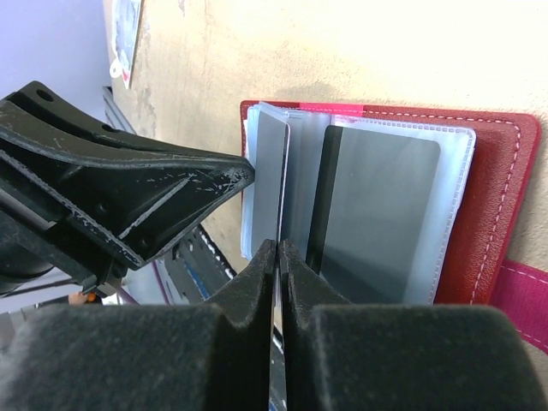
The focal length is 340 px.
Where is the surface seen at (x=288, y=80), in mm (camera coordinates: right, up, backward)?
(4, 66, -170)

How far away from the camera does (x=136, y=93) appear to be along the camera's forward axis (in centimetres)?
43.3

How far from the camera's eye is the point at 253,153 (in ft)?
0.614

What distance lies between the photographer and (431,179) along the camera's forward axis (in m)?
0.105

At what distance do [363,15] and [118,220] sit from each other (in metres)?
0.150

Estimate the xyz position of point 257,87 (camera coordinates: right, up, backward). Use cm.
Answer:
(-1.3, 7.1, -19.5)

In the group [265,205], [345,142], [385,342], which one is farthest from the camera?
[265,205]

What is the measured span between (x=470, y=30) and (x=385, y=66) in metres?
0.031

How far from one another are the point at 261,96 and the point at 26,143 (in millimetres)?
116

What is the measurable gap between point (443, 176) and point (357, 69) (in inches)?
2.28

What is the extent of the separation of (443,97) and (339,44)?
53 millimetres

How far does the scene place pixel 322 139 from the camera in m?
0.144

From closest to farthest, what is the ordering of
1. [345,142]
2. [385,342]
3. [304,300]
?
[385,342] < [304,300] < [345,142]

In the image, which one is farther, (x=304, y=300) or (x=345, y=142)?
(x=345, y=142)

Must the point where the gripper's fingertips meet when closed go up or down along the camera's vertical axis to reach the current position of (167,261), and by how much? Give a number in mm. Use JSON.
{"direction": "down", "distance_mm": 51}

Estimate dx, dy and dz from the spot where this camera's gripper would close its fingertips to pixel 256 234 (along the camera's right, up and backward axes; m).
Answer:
(-0.012, 0.002, -0.044)

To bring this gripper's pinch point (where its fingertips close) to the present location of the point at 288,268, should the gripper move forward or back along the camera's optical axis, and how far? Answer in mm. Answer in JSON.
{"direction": "back", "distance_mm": 44}

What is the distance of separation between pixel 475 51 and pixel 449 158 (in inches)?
1.23

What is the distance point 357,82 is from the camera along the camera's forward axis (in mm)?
133

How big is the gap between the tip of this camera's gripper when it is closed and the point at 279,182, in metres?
0.032

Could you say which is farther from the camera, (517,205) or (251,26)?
(251,26)

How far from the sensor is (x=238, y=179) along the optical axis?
0.610 feet

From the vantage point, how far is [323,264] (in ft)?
0.508

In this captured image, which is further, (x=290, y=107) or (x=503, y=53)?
(x=290, y=107)

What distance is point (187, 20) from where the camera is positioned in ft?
0.849

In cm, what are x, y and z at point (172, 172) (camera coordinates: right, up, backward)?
(-5.6, 2.0, -17.4)

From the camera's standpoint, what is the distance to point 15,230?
0.148 m
